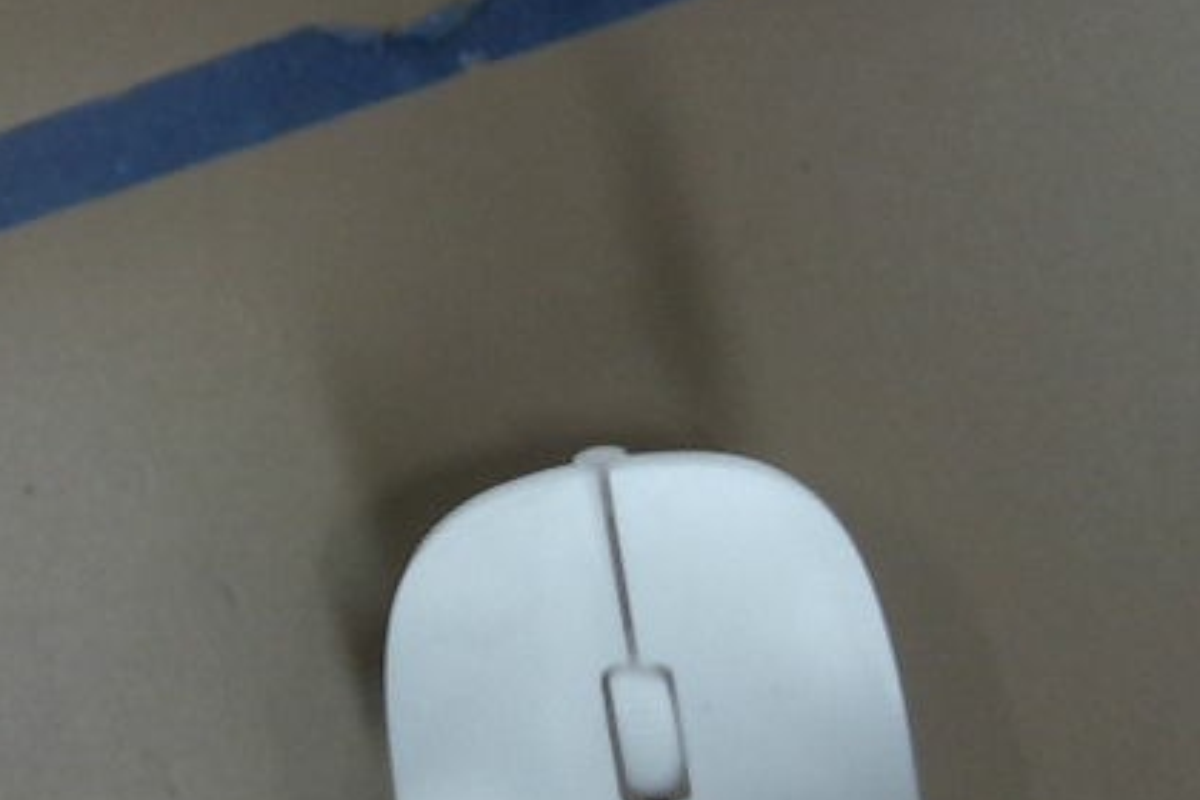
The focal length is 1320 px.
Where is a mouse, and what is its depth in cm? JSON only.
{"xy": [652, 767], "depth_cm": 14.3}
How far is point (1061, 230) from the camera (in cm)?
14.9
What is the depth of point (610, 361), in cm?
15.3
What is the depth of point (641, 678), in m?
0.14
